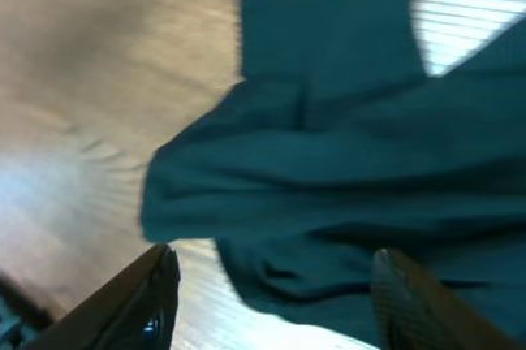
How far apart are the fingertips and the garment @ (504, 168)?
around 0.243 m
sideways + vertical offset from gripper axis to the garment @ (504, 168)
right by 0.154 m / down by 0.079 m
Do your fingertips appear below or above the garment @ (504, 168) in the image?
below
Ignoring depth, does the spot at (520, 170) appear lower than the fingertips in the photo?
no
